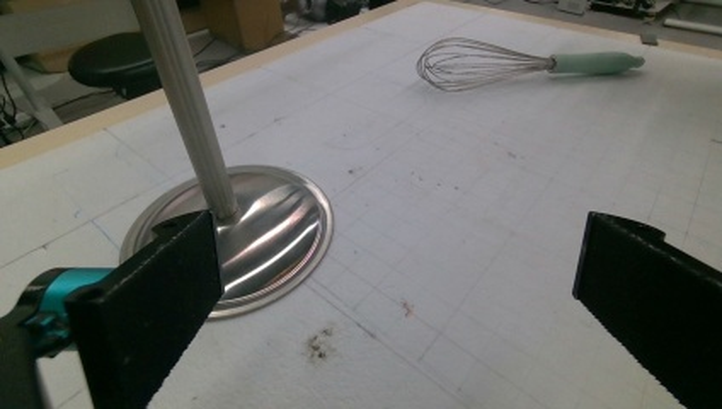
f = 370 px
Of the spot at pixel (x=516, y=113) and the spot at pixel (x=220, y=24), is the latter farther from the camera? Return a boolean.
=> True
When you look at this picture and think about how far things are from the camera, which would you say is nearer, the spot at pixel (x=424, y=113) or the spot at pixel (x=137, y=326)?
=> The spot at pixel (x=137, y=326), it seems.
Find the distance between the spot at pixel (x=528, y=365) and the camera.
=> It's roughly 19.5 cm from the lens.
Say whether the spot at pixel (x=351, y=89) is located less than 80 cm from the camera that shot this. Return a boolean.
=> True
